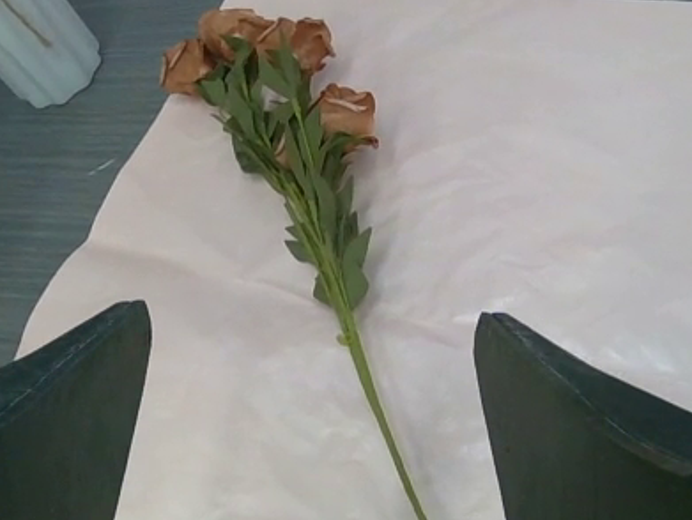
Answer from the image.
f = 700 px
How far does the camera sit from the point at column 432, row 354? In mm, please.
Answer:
about 377 mm
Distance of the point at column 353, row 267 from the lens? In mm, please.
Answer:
about 386 mm
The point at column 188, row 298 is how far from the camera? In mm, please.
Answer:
about 435 mm
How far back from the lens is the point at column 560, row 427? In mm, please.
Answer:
about 101 mm
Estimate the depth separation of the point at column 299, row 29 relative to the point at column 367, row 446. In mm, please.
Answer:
about 85 mm
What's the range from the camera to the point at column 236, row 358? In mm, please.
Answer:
about 405 mm
